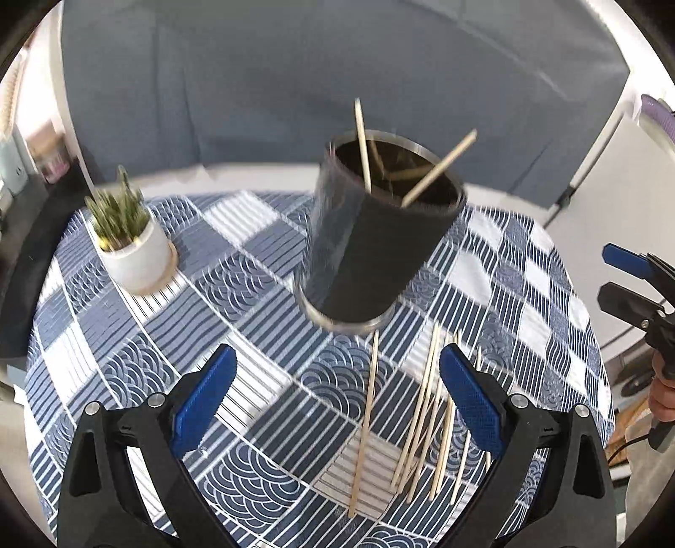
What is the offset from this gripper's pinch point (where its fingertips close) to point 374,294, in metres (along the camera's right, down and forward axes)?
(0.032, -0.018, 0.081)

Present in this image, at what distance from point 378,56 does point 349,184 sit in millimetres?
272

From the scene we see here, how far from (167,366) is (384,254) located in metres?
0.22

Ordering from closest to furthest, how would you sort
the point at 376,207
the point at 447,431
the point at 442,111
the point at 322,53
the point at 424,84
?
1. the point at 376,207
2. the point at 447,431
3. the point at 322,53
4. the point at 424,84
5. the point at 442,111

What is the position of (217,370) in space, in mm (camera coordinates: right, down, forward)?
(-46, 38, 89)

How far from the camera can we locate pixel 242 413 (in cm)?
19.2

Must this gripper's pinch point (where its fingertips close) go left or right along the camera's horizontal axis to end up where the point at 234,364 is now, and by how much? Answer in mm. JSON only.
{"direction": "left", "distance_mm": 45}

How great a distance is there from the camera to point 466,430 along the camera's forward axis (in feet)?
0.71

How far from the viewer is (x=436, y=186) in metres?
0.19

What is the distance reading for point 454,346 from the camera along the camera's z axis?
103 millimetres

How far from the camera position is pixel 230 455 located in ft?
0.55

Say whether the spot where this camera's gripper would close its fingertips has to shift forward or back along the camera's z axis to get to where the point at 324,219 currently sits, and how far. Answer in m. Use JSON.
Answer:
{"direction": "forward", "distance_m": 0.044}

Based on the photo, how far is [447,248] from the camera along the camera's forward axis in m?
0.37

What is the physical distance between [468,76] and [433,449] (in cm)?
50.3

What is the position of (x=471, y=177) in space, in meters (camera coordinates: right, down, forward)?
(0.290, -0.207, 0.475)

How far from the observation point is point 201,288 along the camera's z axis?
0.25 m

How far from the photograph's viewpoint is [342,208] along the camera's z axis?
0.15 metres

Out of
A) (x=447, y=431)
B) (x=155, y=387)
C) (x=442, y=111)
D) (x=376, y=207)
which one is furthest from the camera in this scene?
(x=442, y=111)

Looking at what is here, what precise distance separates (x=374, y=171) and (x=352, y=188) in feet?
0.26

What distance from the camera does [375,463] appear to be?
188 millimetres

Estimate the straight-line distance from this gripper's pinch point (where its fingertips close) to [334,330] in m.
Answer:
0.13

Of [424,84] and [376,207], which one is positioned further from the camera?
[424,84]

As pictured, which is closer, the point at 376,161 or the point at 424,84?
the point at 376,161

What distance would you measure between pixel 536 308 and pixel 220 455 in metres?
0.49

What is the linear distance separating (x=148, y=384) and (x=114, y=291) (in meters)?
0.12

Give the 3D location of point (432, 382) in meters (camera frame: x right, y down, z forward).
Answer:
(0.102, 0.115, 0.245)

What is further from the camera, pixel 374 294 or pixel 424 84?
pixel 424 84
